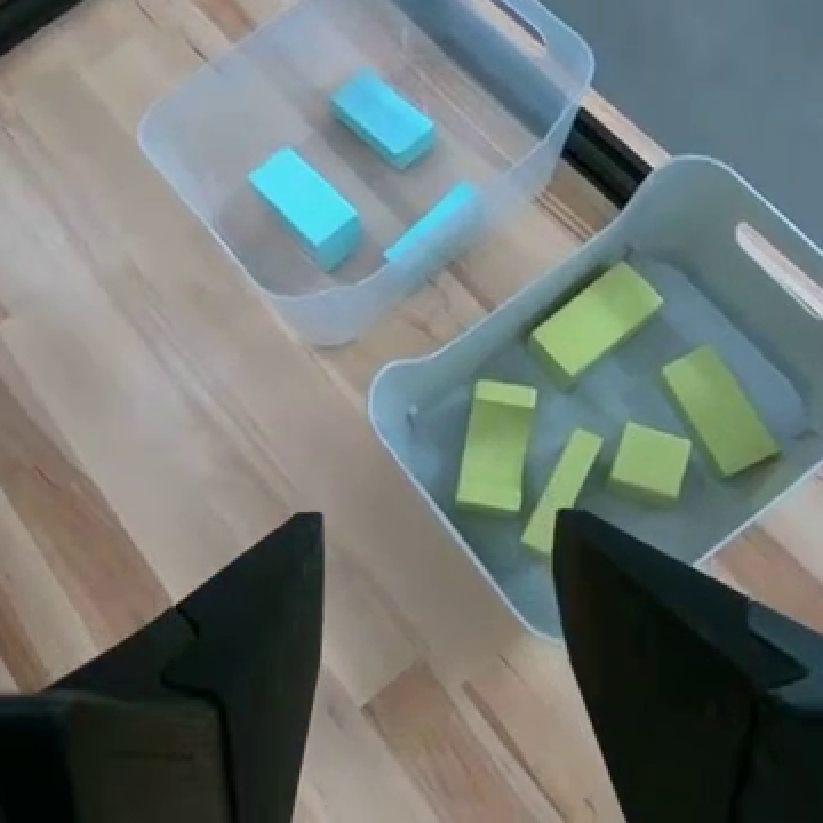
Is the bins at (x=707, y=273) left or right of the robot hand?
right
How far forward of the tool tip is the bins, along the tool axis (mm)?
280
